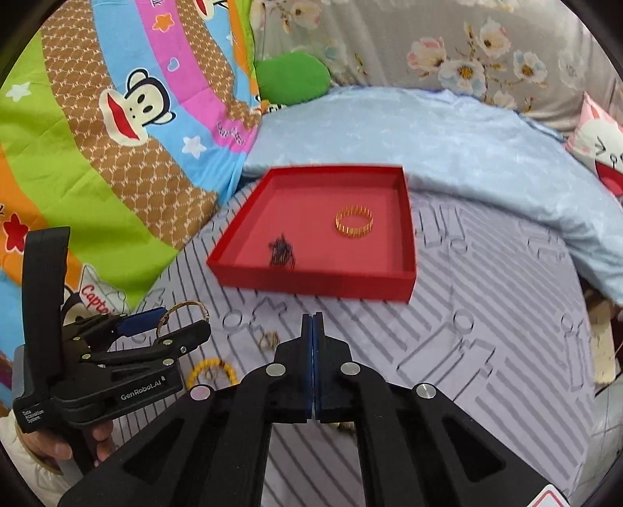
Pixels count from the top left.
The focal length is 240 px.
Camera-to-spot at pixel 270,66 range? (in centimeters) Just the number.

76.7

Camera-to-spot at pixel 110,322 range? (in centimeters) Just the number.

15.2

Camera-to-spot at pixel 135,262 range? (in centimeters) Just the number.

34.8

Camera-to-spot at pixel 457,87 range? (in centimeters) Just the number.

69.8

